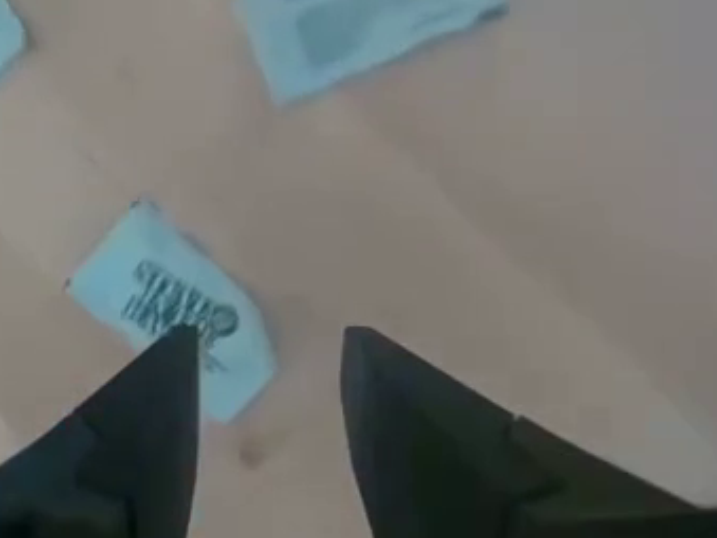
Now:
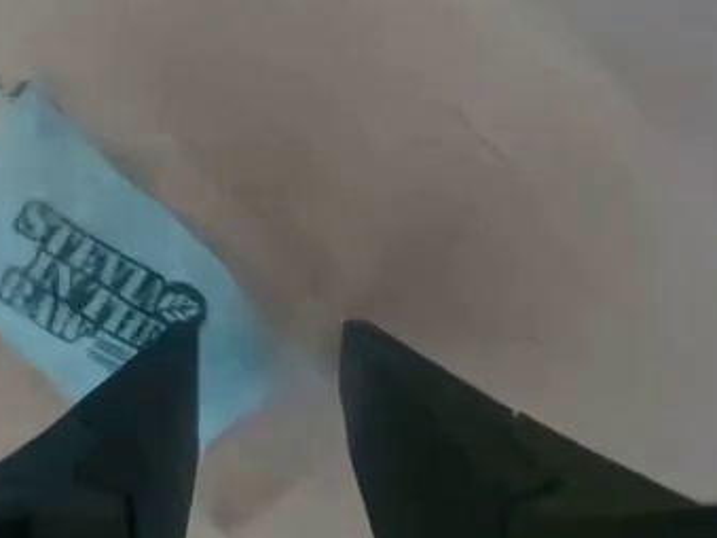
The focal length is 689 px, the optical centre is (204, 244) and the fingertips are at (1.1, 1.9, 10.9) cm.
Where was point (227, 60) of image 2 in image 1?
[249, 189]
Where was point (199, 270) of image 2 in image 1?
[235, 299]
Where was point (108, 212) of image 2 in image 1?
[186, 267]
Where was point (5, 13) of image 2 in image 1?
[134, 165]
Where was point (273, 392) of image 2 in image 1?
[282, 372]
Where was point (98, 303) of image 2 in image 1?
[179, 318]
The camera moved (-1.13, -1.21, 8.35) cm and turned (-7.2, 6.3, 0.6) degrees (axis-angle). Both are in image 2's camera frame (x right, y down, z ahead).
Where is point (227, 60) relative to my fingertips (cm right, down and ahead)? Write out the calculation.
Match in image 1: (249, 189)
Lens distortion: small
With the camera's turn undone = (249, 189) rotated by (7.2, -6.3, -0.6) degrees = (172, 100)
Parallax in x = 172 − 227 = -55 px
Pixels from centre = 172 − 204 = -32 px
Depth = (focal length × move right − pixels from centre × move ahead) ÷ parallax = (689 × (-1.13) − (-32) × 8.35) ÷ (-55) = (-778.57 − (-267.2)) ÷ (-55) = -511.37 ÷ (-55) = 9.3 cm
Right of the camera = (x − centre x) × depth ÷ focal length = (227 − 204) × 9.3 ÷ 689 = 0.3 cm
Down from the camera = (y − centre y) × depth ÷ focal length = (60 − 244) × 9.3 ÷ 689 = -2.5 cm
Offset = (right, down, depth) − fingertips = (0.3, -2.5, 9.3) − (1.1, 1.9, 10.9) = (-0.8, -4.4, -1.6) cm
Between the fingers? no
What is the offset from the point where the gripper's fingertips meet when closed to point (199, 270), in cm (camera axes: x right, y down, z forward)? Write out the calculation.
Match in image 1: (235, 299)
Lens distortion: small
With the camera's turn undone = (235, 299) rotated by (7.2, -6.3, -0.6) degrees = (159, 212)
Parallax in y = 212 − 270 = -58 px
Pixels from centre = 212 − 244 = -32 px
Depth = (focal length × move down − pixels from centre × move ahead) ÷ parallax = (689 × (-1.21) − (-32) × 8.35) ÷ (-58) = (-833.69 − (-267.2)) ÷ (-58) = -566.49 ÷ (-58) = 9.8 cm
Right of the camera = (x − centre x) × depth ÷ focal length = (199 − 204) × 9.8 ÷ 689 = -0.1 cm
Down from the camera = (y − centre y) × depth ÷ focal length = (270 − 244) × 9.8 ÷ 689 = 0.4 cm
Offset = (right, down, depth) − fingertips = (-0.1, 0.4, 9.8) − (1.1, 1.9, 10.9) = (-1.2, -1.5, -1.1) cm
Between the fingers? maybe
